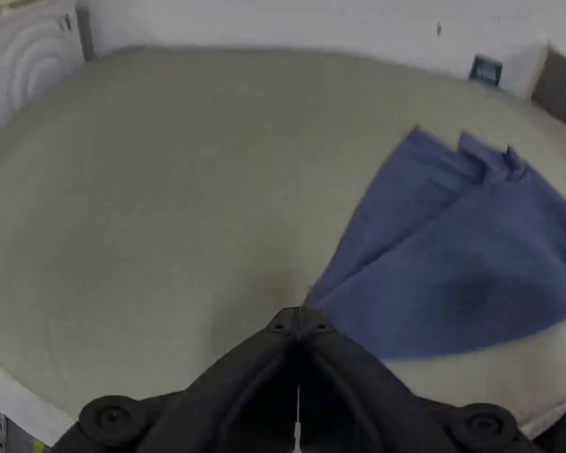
Prompt: Compared to pixel (x=72, y=284), how much farther from the lens is pixel (x=65, y=220)?
Response: 5.2 cm

Prompt: Range to pixel (x=110, y=228)?
Response: 29.0 cm

Prompt: nearer the camera? pixel (x=225, y=123) or pixel (x=296, y=257)
Response: Pixel (x=296, y=257)

Prompt: Kindly provide the distance between pixel (x=72, y=284) and pixel (x=296, y=257).
Response: 25.5 cm

